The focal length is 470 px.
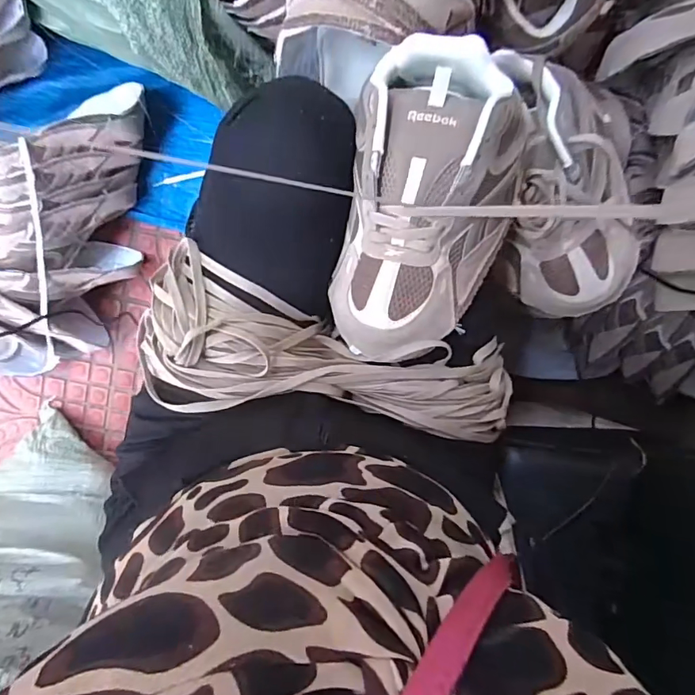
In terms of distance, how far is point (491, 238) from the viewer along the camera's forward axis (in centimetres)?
38.0

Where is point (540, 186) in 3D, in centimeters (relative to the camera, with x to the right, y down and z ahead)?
(16.4, -13.7, 42.0)

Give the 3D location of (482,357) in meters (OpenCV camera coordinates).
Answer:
(0.110, 0.009, 0.399)

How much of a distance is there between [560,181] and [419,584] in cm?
35.7

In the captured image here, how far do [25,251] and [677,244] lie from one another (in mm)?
813

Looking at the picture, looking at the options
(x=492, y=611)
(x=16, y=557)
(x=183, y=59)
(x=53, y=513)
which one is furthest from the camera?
(x=53, y=513)

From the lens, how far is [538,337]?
830 millimetres

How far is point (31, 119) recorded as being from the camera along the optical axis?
0.783 meters

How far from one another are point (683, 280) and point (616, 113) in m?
0.196

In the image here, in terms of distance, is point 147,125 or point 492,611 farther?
point 147,125

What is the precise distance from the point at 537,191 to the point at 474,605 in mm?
355

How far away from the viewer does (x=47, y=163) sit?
0.668 meters

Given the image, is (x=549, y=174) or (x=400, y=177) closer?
(x=400, y=177)

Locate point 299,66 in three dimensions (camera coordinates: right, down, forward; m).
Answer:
(-0.051, -0.283, 0.485)

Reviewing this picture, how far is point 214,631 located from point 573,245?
0.430 m

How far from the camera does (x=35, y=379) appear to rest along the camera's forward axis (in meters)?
0.847

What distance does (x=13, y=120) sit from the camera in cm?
76.9

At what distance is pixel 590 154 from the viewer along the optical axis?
16.18 inches

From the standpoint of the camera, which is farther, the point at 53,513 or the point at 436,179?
the point at 53,513

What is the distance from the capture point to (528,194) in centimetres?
41.6

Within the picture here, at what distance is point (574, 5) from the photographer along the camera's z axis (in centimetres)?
41.0

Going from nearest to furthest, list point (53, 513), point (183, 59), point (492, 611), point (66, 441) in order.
1. point (492, 611)
2. point (183, 59)
3. point (53, 513)
4. point (66, 441)

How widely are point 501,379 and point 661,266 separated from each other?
201 mm
